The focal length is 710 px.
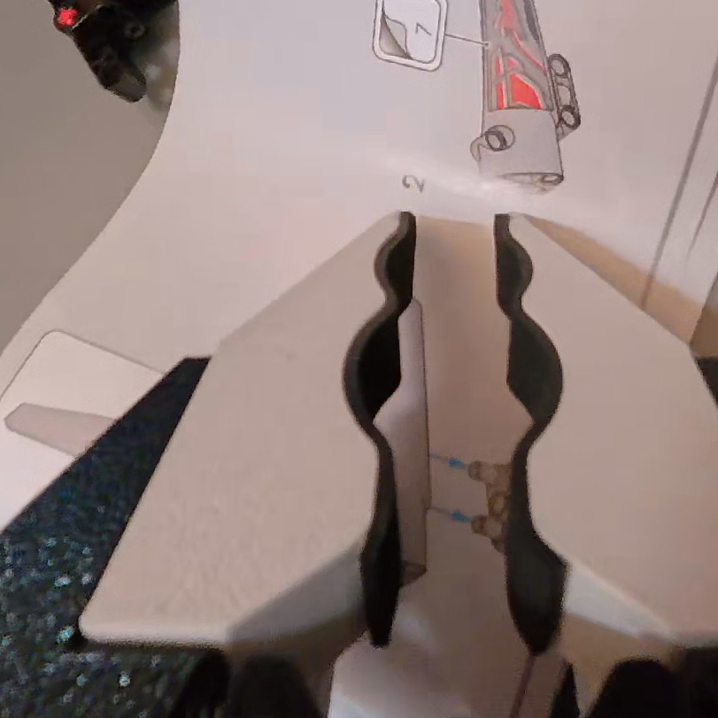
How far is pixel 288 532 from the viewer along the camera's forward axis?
0.250 ft

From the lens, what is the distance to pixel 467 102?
14.3 cm

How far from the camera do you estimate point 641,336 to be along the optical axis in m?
0.096

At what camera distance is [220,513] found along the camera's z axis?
0.079 m

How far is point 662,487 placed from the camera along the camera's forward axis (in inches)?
2.96

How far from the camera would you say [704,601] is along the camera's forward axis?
0.064 m

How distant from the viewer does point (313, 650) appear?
0.242ft
